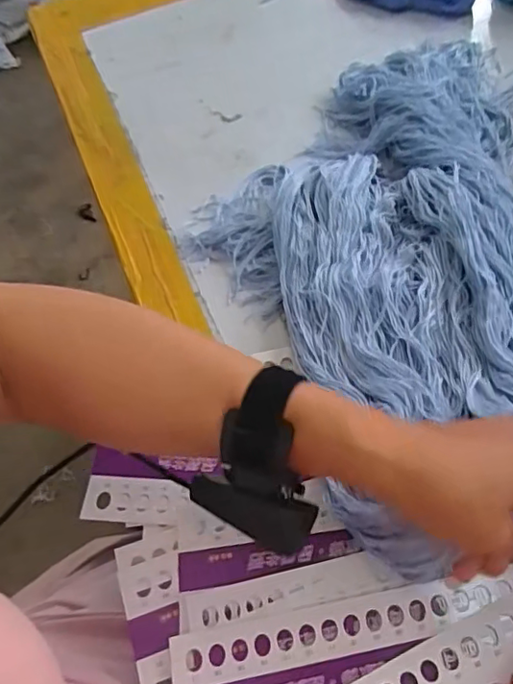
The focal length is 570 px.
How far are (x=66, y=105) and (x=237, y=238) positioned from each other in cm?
28.7

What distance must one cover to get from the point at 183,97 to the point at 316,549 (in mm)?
484

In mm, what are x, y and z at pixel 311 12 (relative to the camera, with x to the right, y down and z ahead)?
(70, -365, 681)

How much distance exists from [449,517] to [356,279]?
200mm

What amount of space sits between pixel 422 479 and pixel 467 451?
0.094 ft

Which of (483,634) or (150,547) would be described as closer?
(483,634)

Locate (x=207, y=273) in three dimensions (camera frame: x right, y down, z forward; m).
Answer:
(-0.036, -0.055, 0.498)

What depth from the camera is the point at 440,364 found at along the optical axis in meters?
0.370

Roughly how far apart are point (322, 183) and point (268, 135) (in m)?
0.131

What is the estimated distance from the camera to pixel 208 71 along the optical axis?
643mm

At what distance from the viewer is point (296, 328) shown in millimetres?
419

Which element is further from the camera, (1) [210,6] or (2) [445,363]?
(1) [210,6]

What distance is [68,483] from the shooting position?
1171 mm

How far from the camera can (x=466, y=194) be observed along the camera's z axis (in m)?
0.412

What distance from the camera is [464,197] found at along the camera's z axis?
0.409 meters

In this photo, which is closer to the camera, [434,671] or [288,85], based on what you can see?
[434,671]

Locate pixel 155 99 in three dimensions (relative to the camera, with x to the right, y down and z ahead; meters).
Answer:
(-0.095, -0.242, 0.635)

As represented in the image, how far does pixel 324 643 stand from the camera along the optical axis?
314 millimetres

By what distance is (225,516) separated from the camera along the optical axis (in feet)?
1.064

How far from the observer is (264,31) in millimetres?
681

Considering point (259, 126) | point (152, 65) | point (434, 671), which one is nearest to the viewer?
point (434, 671)

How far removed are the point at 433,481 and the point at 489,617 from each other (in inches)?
4.54

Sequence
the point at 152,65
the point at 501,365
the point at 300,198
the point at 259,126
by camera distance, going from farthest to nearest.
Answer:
the point at 152,65 > the point at 259,126 > the point at 300,198 > the point at 501,365
